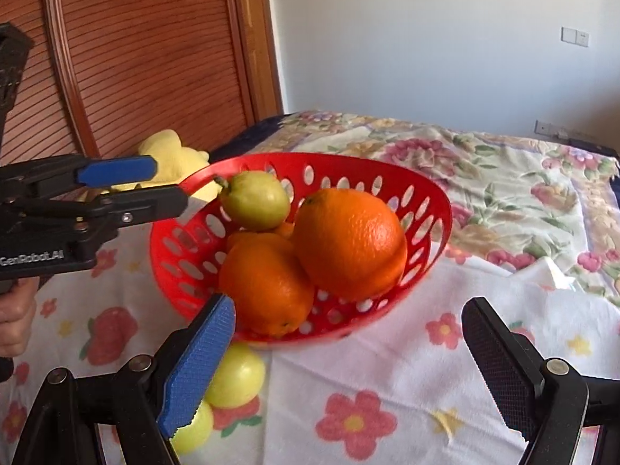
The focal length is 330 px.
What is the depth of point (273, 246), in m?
0.243
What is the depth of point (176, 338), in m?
0.082
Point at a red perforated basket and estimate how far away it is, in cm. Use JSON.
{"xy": [336, 161], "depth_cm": 34.8}
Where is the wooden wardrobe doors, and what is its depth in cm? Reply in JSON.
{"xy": [146, 17], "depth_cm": 71.9}
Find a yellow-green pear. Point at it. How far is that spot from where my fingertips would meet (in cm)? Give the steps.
Where the fingertips would meet: at (351, 297), depth ≈ 12.9 cm
Yellow-green pear: at (254, 202), depth ≈ 28.4 cm
Ahead = object depth − fingertip depth = 28.4 − 12.9 = 15.5 cm
Right of the fingertips ≈ -8.5 cm
Down from the fingertips ≈ -4.1 cm
Total distance = √(ahead² + right² + down²) = √(15.5² + (-8.5)² + (-4.1)²) = 18.1 cm
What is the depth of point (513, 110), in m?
1.743
